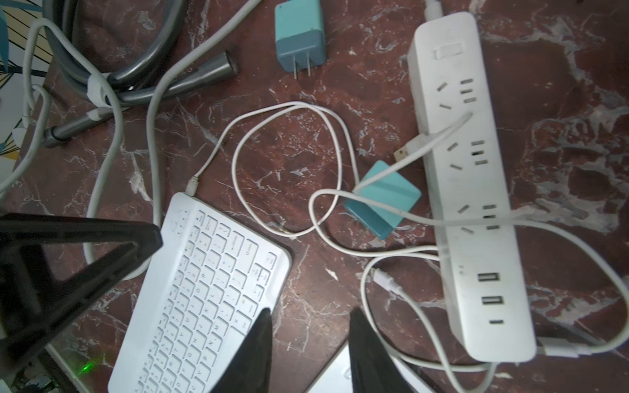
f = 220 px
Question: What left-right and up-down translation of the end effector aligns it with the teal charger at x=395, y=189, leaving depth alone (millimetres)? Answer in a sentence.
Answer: I'd say 63 mm right and 17 mm up.

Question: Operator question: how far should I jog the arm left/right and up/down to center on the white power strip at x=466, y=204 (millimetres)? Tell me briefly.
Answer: 107 mm right and 14 mm up.

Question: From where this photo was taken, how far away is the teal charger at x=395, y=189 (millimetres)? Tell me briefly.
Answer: Maybe 165 mm.

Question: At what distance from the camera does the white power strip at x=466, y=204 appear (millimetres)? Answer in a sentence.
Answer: The depth is 151 mm.

